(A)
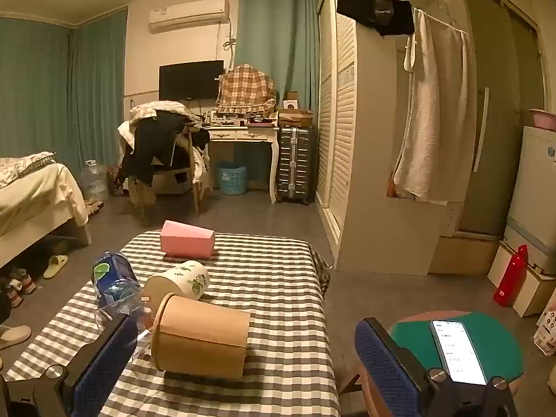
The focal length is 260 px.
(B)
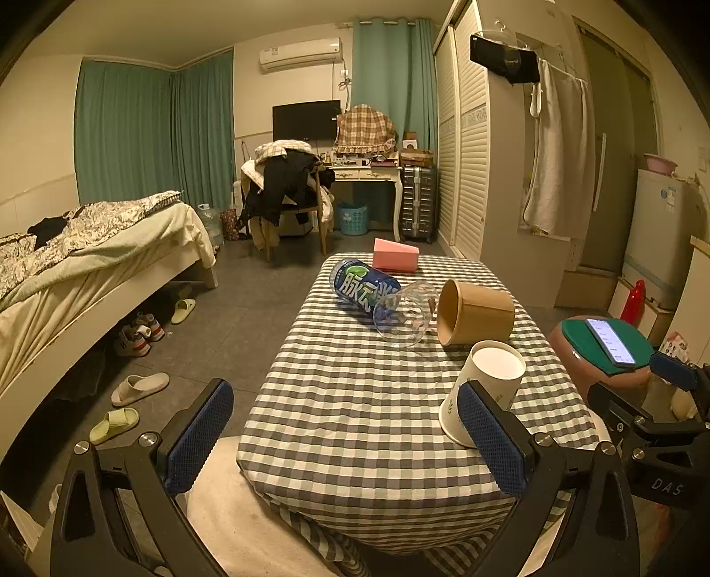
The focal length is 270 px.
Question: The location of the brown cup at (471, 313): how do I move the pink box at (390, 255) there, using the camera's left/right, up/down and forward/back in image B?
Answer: Right 2.2 in, then down 4.3 in, then back 9.7 in

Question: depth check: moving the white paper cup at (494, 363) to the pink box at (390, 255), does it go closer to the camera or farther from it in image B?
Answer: Farther

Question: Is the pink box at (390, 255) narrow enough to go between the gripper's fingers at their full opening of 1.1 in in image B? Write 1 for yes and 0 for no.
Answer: 0

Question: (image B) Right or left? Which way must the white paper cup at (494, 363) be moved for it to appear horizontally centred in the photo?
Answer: Left

